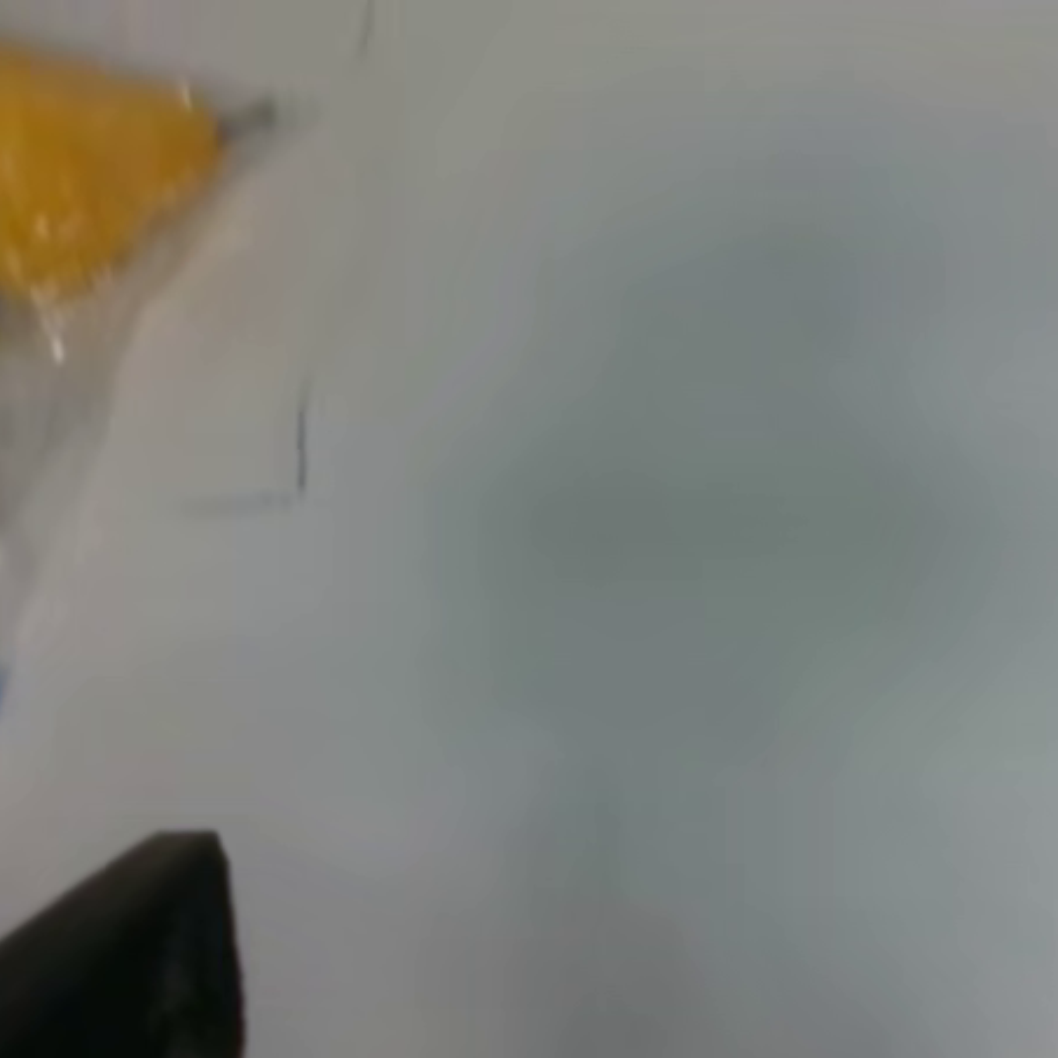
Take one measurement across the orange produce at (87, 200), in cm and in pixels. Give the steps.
Real size ≈ 7.6 cm
Opposite edges: (87, 66), (87, 286)
Apparent size = 286 - 66 = 220 px
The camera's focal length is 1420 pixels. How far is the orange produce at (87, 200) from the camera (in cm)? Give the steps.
Distance = focal length × real size / apparent size = 1420 × 7.6 / 220 = 49.1 cm
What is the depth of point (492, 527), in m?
0.45
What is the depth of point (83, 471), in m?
0.46
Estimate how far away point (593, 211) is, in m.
0.52
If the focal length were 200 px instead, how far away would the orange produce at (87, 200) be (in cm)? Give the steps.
Distance = focal length × real size / apparent size = 200 × 7.6 / 220 = 6.9 cm
